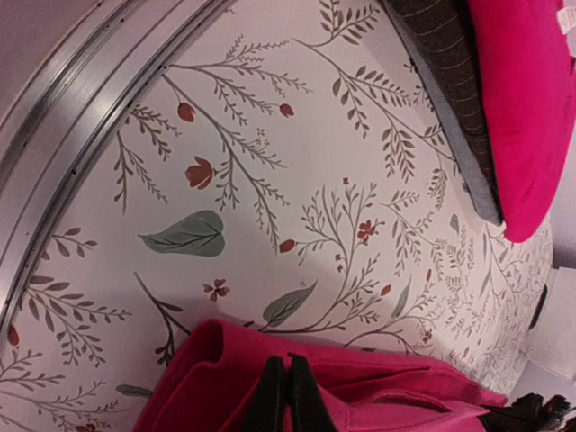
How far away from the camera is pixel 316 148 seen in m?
0.141

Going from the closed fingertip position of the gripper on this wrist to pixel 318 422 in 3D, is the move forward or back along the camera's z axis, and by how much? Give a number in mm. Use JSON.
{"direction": "back", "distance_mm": 36}

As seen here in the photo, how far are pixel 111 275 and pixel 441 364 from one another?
283 mm

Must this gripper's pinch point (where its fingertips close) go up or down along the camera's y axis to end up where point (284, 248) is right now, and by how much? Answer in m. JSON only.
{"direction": "up", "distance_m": 0.035}

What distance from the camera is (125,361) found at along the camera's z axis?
0.109 metres

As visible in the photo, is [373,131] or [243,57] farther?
[373,131]

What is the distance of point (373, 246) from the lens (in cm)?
17.2

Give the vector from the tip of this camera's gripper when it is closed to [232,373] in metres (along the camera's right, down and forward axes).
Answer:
(-0.022, 0.015, 0.020)

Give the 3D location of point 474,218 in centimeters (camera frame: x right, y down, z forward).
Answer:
(17.0, 0.6, 24.0)

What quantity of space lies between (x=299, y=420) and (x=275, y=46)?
0.137 m

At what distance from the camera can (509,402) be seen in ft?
2.121

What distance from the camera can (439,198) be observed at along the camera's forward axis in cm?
20.2

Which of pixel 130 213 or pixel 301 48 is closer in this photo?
pixel 130 213

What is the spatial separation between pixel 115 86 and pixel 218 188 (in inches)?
2.25

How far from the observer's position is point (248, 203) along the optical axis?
0.421ft

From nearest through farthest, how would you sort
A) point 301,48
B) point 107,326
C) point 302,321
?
point 107,326
point 301,48
point 302,321

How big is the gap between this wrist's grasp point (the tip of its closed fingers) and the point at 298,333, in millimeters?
62

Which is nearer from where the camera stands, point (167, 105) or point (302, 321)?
point (167, 105)

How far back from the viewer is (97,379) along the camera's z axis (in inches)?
4.04

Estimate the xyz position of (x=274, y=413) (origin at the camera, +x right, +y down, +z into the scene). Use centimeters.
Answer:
(-0.2, 4.8, 6.2)

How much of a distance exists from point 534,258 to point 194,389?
1.833ft

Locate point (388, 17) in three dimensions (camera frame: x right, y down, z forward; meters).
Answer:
(0.062, -0.118, 0.153)

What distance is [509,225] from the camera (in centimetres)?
19.9

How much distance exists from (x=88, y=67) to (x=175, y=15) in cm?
3.9

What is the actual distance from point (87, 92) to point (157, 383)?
12.6cm

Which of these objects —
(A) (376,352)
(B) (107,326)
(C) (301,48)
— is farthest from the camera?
(A) (376,352)

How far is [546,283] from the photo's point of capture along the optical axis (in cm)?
53.6
